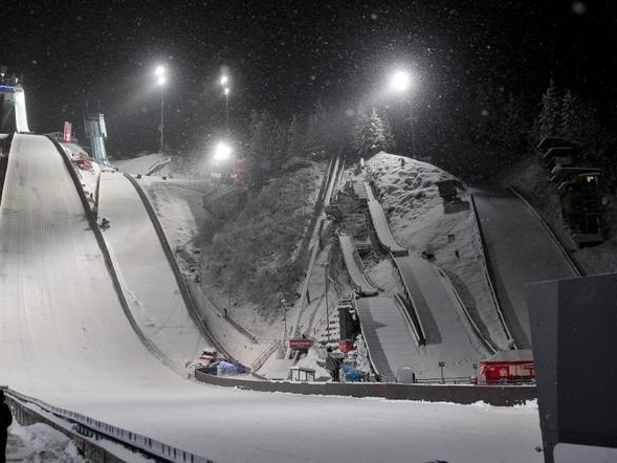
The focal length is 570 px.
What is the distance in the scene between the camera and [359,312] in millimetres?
29127

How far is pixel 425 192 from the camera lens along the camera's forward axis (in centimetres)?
4328

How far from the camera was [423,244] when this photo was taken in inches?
1480

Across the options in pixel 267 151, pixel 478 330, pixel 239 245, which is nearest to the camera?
pixel 478 330

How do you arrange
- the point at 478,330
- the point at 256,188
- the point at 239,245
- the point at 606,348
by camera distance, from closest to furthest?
the point at 606,348 < the point at 478,330 < the point at 239,245 < the point at 256,188

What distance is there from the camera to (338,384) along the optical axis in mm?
17600

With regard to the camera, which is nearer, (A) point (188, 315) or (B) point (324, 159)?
(A) point (188, 315)

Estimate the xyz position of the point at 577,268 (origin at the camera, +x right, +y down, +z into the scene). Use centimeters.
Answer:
(1607, 222, 3404)

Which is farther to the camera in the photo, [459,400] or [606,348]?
[459,400]

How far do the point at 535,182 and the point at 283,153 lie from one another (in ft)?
87.1

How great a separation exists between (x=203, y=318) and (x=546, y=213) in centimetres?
2615

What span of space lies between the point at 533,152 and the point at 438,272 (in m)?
25.6

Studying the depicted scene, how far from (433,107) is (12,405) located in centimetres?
5530

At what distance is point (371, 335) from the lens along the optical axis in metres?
27.6

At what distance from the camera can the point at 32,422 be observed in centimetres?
1213

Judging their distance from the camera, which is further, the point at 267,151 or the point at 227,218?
the point at 267,151

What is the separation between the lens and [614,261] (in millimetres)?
33838

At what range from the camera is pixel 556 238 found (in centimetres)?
3761

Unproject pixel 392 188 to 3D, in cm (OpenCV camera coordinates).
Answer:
(669, -347, 4548)

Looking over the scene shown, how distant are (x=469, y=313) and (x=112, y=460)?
2652 centimetres

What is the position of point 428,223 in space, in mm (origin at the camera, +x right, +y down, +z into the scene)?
(8407, -548, 39743)

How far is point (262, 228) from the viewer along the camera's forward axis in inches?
1766

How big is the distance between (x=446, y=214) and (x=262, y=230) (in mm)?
14172
